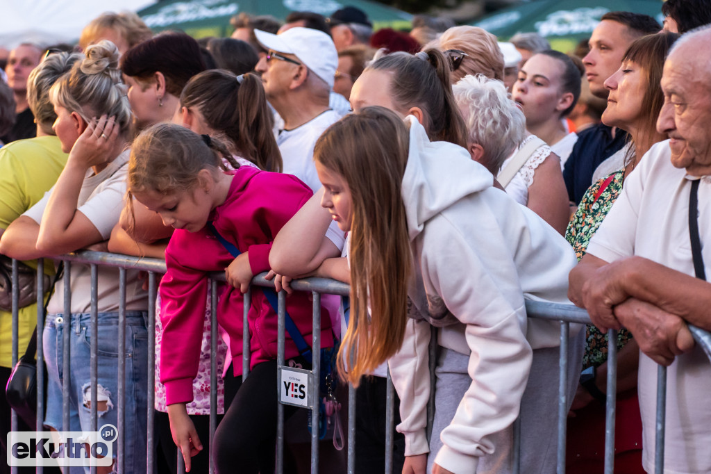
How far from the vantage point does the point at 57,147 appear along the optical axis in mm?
7980

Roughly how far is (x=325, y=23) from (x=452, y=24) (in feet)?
8.24

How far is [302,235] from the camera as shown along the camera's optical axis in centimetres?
553

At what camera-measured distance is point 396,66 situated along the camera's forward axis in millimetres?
5691

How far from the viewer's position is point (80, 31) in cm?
2247

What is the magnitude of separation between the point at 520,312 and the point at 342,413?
2.44 metres

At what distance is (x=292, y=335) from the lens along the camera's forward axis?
6.05m

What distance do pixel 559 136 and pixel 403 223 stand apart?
19.9ft

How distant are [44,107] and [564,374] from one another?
4.15m

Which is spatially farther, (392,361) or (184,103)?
(184,103)

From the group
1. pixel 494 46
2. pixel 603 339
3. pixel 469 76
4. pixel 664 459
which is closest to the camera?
pixel 664 459

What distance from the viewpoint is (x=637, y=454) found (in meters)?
5.43

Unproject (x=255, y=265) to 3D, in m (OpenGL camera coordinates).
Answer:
(-0.38, -0.11, -5.86)

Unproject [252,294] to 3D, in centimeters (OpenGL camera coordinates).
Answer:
(-41, -23, -618)

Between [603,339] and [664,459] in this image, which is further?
[603,339]

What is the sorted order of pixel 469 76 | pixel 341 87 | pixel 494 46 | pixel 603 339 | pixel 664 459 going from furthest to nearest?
pixel 341 87 → pixel 494 46 → pixel 469 76 → pixel 603 339 → pixel 664 459

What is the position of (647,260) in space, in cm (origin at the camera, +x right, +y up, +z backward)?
(74, -6, -396)

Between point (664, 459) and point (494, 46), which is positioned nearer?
point (664, 459)

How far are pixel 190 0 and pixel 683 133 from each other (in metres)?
17.9

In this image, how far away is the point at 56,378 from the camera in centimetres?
742

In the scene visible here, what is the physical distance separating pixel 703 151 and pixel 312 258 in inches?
74.0

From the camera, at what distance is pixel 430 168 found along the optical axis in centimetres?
457

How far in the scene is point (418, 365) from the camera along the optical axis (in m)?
4.87
